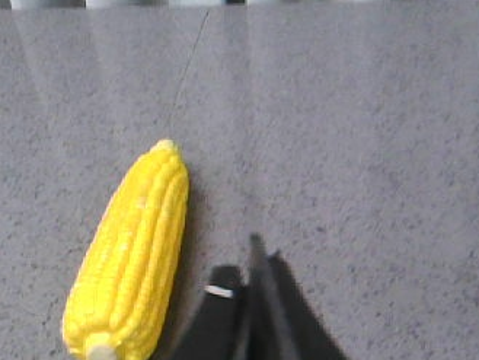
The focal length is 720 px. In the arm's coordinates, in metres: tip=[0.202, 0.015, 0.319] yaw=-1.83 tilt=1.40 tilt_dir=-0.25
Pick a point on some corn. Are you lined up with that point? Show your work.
Corn: at (130, 258)
Where the gripper would land, going straight down: below the picture
Gap right in the picture ≈ -0.077 m
Gap up in the picture ≈ 0.196 m
Picture right, in the arm's axes = (cos(yaw), sin(yaw)) = (cos(-1.83), sin(-1.83)) = (-0.256, -0.967)
Picture up, in the arm's axes = (-sin(yaw), cos(yaw)) = (0.967, -0.256)
Move = gap right · picture right + gap up · picture up = -0.077 · (-0.256, -0.967) + 0.196 · (0.967, -0.256) = (0.209, 0.024) m
Goal = tip + move = (0.202, 0.015) + (0.209, 0.024) = (0.411, 0.039) m
Distance to move = √(0.209² + 0.024²) = 0.210 m
Lined up (within 0.02 m)? 0.210 ≥ 0.02, so no
